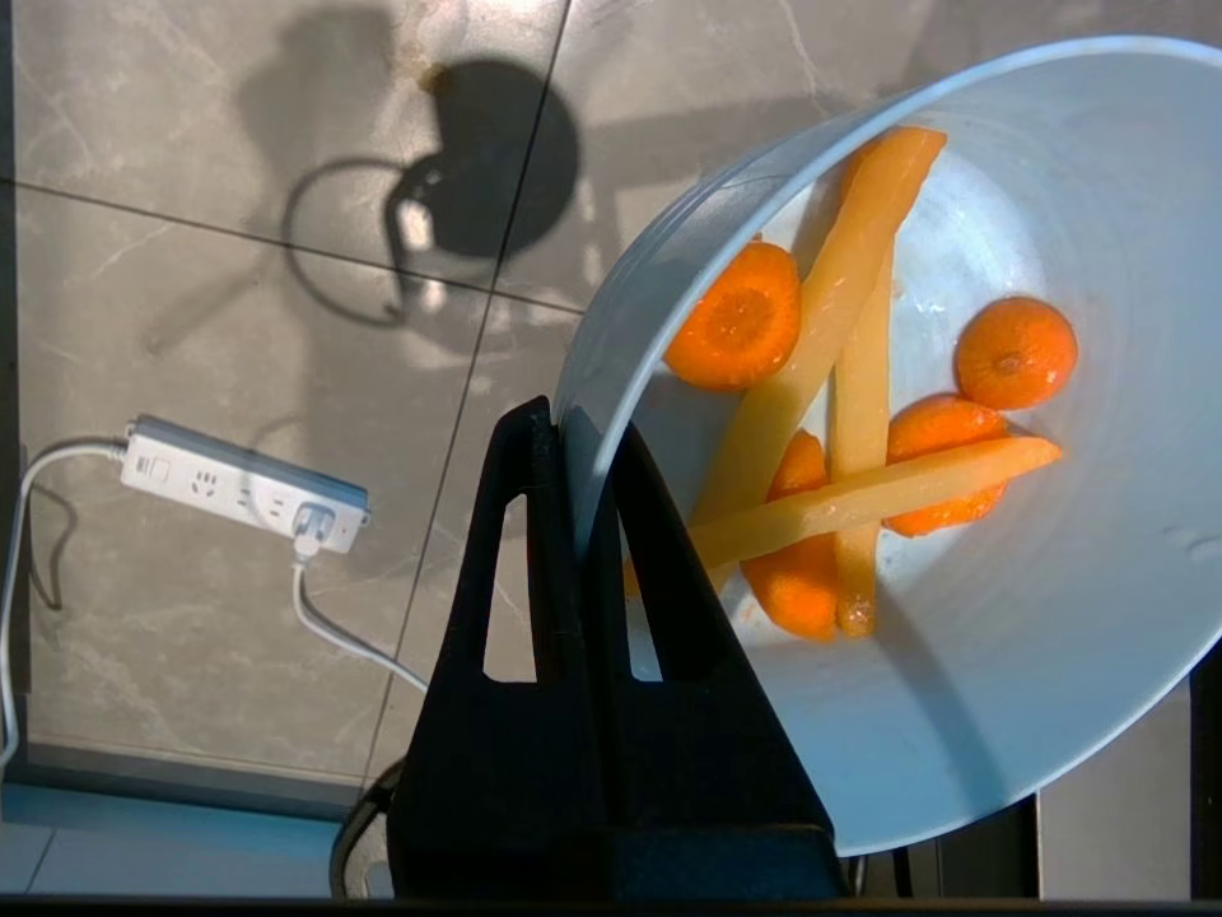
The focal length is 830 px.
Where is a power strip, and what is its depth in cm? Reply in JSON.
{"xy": [189, 466], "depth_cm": 71.8}
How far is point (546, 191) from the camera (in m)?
0.65
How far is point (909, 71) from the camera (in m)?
0.62
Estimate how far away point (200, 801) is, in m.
0.98
